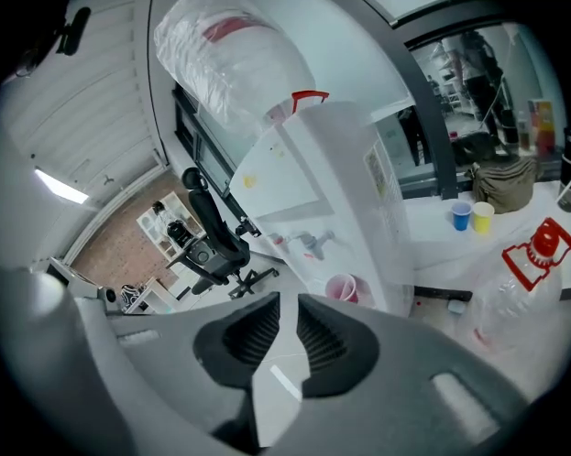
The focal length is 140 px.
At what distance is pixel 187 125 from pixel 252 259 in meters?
2.630

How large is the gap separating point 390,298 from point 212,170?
2.589m

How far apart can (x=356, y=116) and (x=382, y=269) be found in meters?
0.270

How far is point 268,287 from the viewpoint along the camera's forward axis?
1339mm

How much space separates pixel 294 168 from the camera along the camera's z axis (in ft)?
0.521

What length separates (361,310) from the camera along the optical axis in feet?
0.240

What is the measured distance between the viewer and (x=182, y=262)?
85.1cm

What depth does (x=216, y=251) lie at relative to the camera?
0.973 metres

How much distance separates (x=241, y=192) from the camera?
1.004ft

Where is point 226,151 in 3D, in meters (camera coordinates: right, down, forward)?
(-0.703, -0.916, 1.458)

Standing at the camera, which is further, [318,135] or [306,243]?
[306,243]

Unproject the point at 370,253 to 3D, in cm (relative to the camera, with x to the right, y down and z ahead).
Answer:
(12.0, 3.6, 17.6)

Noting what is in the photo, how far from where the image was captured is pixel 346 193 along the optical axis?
14.4 centimetres

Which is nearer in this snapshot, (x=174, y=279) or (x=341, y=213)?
(x=341, y=213)

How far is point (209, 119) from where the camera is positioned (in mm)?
1230

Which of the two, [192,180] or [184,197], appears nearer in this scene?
[192,180]

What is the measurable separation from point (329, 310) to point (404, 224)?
0.394 metres

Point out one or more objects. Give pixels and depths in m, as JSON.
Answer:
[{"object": "cup", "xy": [342, 289], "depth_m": 0.303}]
